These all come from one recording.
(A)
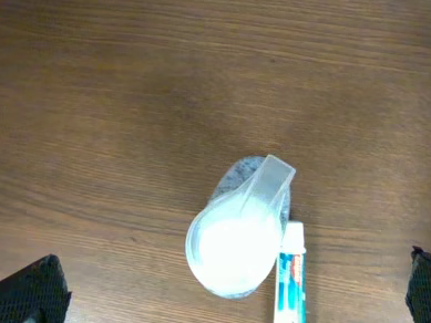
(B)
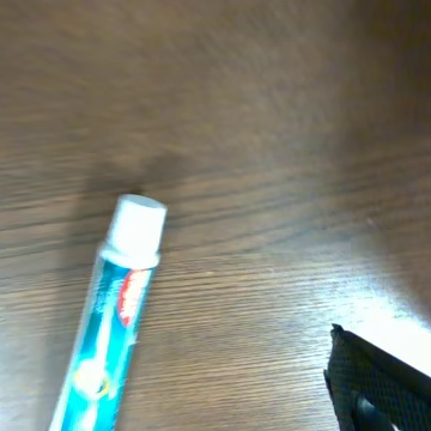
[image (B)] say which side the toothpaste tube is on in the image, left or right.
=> left
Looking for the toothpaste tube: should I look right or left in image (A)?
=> right
